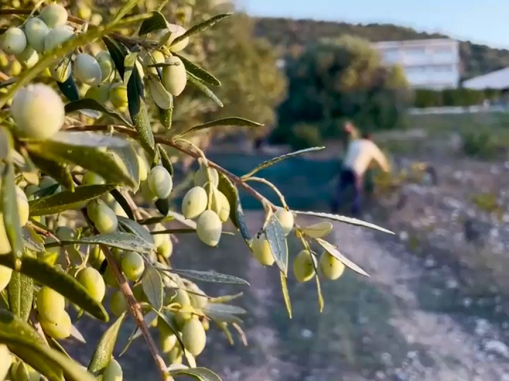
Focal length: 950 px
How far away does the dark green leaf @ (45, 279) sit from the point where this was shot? 0.40 metres.
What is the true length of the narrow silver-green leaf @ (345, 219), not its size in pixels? 0.05 metres.
